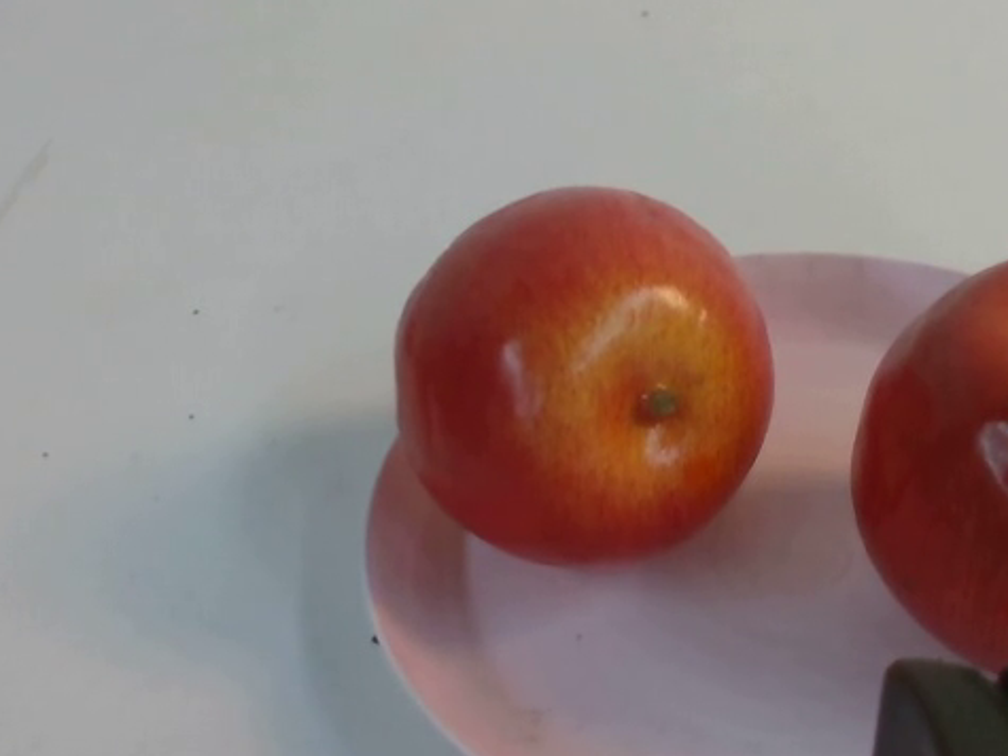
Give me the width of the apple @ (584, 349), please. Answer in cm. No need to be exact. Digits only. 7
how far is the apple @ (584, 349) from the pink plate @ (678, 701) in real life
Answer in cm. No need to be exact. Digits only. 8
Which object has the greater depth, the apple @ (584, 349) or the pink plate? pink plate
